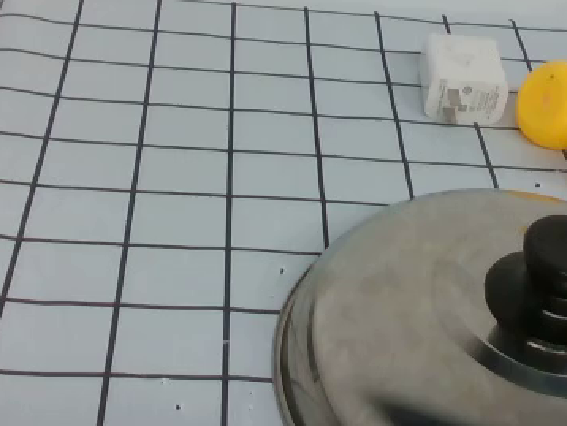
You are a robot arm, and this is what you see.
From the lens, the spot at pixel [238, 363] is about 40.2 centimeters away.
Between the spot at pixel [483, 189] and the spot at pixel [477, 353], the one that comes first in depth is the spot at pixel [477, 353].
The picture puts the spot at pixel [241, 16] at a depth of 63.7 centimeters.
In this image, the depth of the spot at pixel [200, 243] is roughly 45.9 centimeters.
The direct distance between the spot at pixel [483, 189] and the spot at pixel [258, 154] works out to 12.3 centimeters.
